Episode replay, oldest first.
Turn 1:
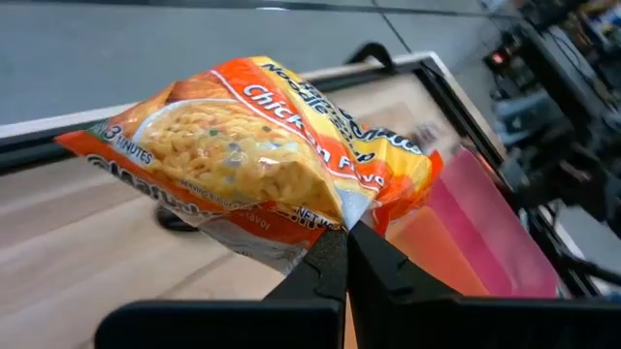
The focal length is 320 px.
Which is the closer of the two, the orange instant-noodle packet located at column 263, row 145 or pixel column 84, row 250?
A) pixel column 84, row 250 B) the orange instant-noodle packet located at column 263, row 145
B
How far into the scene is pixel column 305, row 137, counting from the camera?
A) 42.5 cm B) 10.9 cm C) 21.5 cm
B
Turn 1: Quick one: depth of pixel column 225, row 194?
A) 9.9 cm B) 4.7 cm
A
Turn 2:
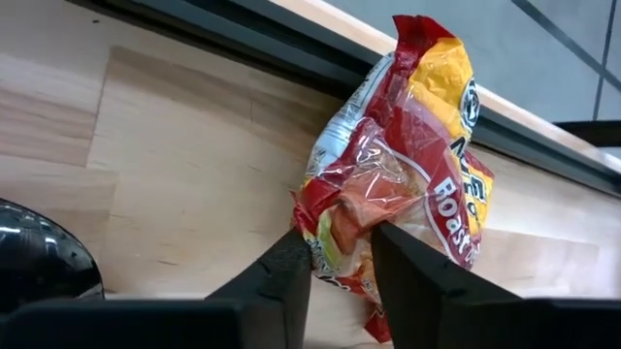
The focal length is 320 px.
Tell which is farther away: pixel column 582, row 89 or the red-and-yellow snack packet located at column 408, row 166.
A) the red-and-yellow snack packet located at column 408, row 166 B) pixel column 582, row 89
B
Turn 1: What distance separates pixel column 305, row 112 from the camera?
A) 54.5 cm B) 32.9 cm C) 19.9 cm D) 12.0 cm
D
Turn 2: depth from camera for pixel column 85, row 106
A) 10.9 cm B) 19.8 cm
A
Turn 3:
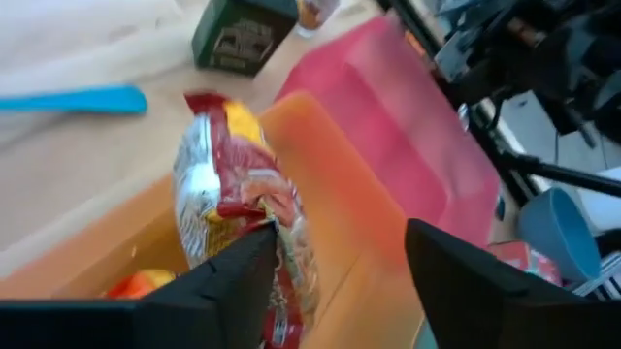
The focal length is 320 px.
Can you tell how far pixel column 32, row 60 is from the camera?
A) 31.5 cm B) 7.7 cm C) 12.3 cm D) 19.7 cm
D
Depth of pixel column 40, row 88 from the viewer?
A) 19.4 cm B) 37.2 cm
A
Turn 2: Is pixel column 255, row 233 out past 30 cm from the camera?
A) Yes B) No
B
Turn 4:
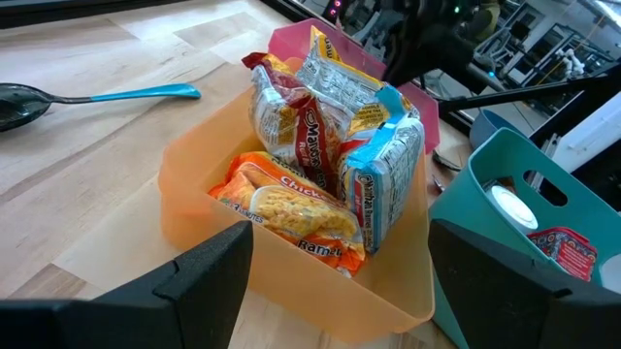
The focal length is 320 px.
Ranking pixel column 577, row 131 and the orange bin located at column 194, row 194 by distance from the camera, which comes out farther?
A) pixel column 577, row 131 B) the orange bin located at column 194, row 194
A
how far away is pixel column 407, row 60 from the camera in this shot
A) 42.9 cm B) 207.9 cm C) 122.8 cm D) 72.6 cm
A
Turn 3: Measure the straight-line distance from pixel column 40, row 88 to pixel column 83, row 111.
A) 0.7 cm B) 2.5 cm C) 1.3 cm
B
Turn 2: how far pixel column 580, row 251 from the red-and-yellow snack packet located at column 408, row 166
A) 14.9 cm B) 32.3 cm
B
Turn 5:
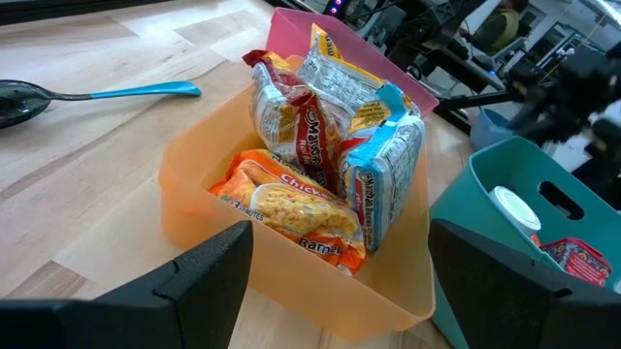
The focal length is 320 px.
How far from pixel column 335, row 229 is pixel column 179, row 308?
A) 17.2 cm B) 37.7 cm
A
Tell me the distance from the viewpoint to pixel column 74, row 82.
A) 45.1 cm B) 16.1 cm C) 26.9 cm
C
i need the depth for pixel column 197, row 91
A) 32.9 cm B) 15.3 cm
A
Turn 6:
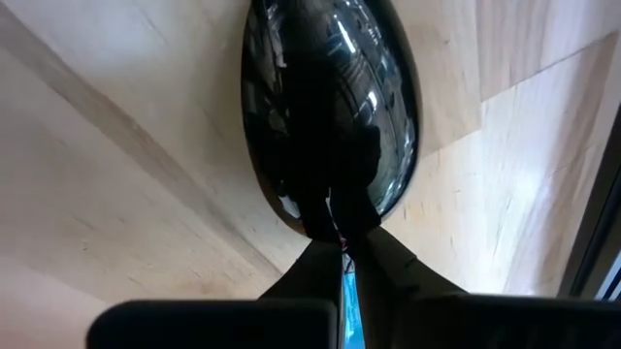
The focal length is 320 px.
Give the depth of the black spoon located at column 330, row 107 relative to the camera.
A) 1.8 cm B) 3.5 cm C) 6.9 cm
C
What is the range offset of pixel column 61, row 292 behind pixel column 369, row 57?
2.3 cm
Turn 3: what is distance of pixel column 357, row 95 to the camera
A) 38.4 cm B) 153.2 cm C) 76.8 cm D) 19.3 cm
A
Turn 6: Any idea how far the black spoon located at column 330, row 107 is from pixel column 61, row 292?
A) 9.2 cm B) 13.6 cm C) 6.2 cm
A
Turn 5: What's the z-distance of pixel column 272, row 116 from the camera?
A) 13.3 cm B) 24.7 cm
B
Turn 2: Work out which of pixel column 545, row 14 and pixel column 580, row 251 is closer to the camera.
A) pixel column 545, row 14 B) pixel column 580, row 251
B
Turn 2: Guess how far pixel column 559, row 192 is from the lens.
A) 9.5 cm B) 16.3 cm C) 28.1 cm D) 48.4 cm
C
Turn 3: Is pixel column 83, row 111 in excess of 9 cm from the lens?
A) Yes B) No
A
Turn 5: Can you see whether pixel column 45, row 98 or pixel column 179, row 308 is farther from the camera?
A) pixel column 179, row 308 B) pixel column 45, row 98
B
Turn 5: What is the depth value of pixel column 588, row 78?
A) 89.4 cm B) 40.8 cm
B
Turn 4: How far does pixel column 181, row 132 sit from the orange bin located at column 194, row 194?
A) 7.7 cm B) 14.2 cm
B
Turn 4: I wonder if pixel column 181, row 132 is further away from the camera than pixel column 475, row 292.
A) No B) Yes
B
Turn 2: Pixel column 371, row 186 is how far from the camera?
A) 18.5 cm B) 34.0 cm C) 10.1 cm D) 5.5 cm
C
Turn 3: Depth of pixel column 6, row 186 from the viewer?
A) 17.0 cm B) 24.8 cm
A
